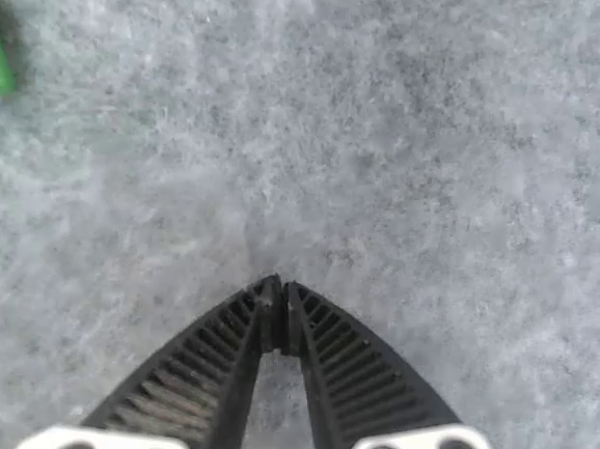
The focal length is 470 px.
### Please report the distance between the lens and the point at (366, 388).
Looks like 8.9 cm.

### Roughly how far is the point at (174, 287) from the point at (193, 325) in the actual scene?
Just about 1.7 cm.

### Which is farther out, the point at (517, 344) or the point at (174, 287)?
Probably the point at (517, 344).

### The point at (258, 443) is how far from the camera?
Close to 12.1 cm.

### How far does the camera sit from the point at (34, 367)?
11.2 cm or so.

